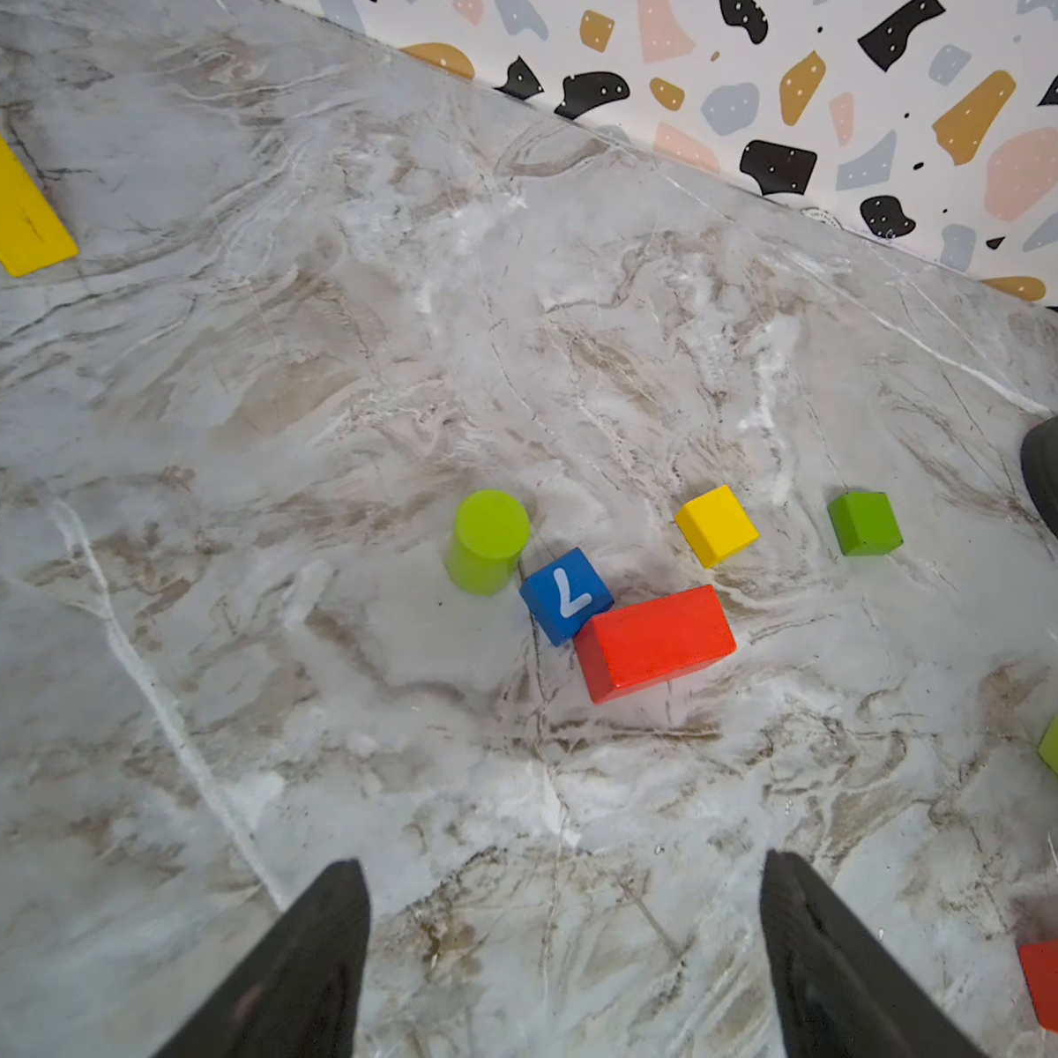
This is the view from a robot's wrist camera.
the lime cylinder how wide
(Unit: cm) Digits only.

2.7

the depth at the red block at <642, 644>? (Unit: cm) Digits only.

24.4

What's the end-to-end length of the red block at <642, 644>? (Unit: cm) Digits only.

6.5

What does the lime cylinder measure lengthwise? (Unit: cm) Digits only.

4.3

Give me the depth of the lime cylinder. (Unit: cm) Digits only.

23.7

